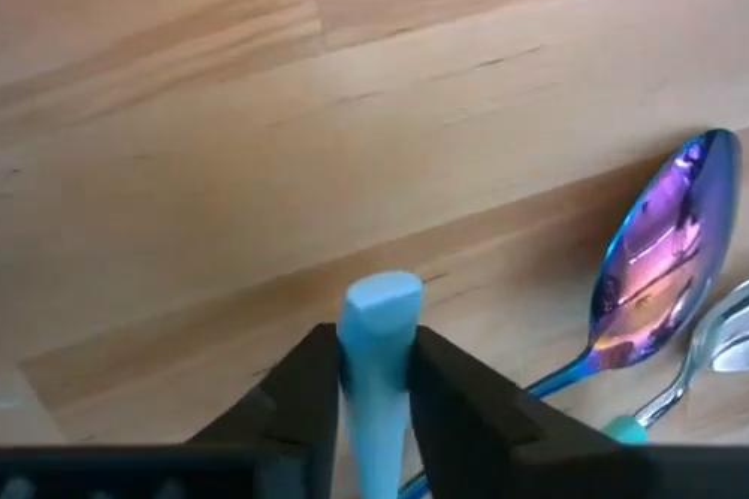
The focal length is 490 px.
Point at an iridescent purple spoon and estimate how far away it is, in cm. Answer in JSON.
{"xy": [664, 256], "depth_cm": 11.9}
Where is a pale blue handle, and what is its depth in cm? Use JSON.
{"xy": [625, 429], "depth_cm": 15.7}
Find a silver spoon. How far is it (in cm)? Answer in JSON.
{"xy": [748, 335], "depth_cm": 14.9}
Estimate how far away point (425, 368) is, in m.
0.09
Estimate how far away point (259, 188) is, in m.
0.10
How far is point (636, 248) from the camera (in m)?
0.12
